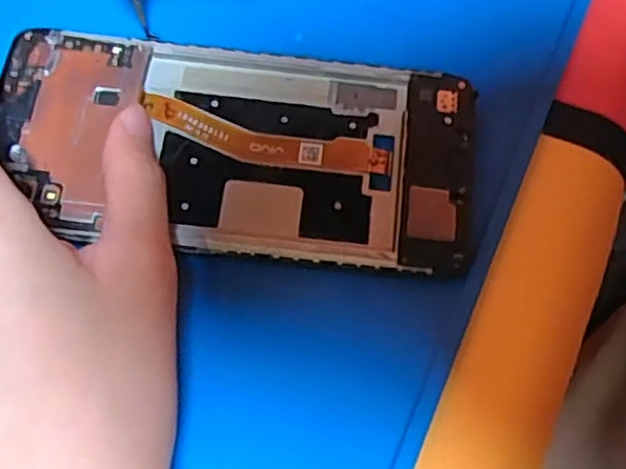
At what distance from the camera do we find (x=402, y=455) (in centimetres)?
18.7

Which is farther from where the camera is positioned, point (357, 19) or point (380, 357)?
point (357, 19)

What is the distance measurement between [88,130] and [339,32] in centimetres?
8.9

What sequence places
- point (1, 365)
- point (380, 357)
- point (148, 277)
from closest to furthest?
point (1, 365) → point (148, 277) → point (380, 357)

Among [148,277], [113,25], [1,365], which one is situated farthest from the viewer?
[113,25]

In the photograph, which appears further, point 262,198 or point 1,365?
point 262,198

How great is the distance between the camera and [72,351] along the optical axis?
0.15m

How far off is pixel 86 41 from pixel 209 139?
0.05 meters

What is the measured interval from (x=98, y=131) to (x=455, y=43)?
0.401ft

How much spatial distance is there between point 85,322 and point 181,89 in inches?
3.69

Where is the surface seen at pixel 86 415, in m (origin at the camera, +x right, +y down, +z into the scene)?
(-0.049, 0.039, 0.148)

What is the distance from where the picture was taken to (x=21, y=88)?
21.5 centimetres

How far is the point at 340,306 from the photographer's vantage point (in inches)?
7.83

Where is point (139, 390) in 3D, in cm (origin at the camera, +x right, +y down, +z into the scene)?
(-4.0, 3.6, 15.7)

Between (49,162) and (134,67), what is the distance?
41 millimetres

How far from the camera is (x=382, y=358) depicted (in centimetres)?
19.6

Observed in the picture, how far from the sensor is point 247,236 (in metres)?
0.20

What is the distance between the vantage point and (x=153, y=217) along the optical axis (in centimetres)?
18.0

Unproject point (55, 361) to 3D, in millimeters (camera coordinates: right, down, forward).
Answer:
(-56, 28, 150)

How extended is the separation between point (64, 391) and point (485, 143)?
0.468ft

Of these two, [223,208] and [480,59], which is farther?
[480,59]

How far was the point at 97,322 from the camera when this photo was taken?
0.16 metres

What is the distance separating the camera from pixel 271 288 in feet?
0.66
